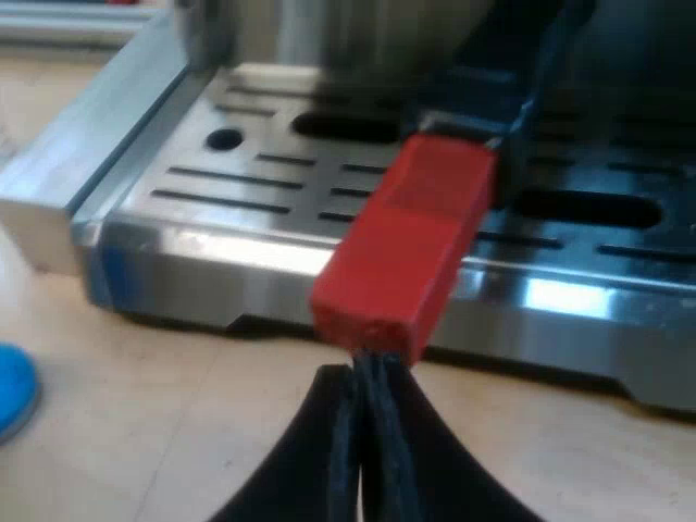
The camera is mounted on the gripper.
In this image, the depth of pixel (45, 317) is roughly 33.3 cm.
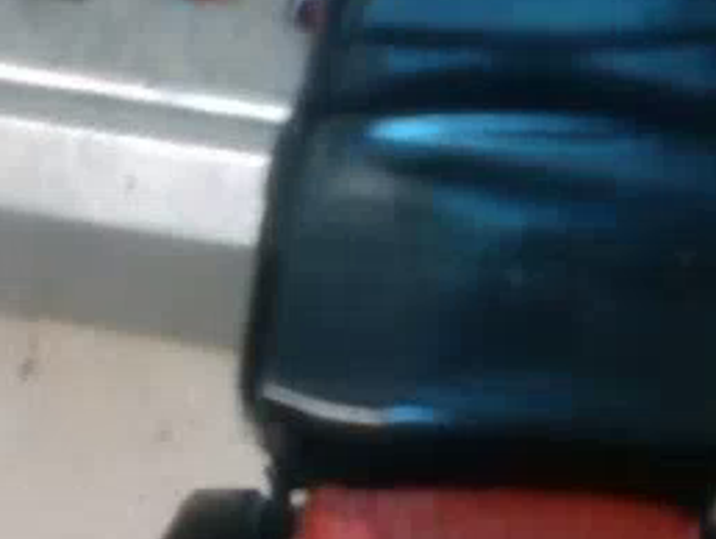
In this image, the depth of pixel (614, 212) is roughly 9.0 cm.
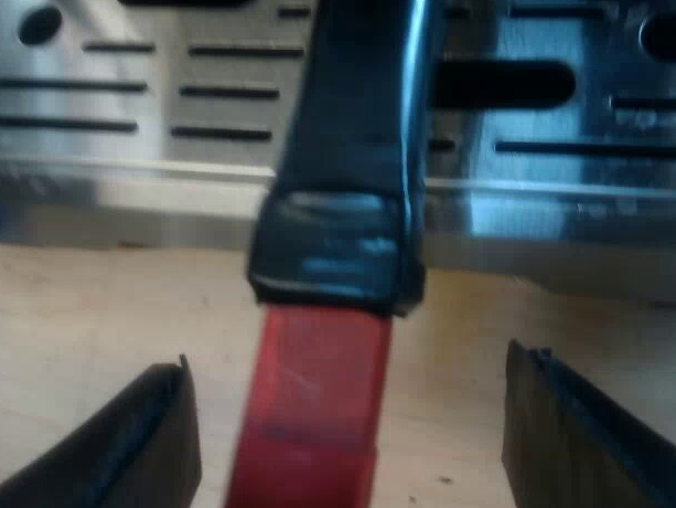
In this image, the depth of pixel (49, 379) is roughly 28.2 cm.
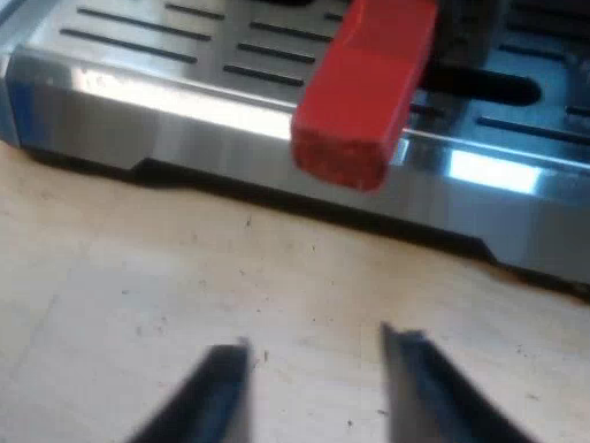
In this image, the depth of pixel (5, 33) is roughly 32.9 cm.
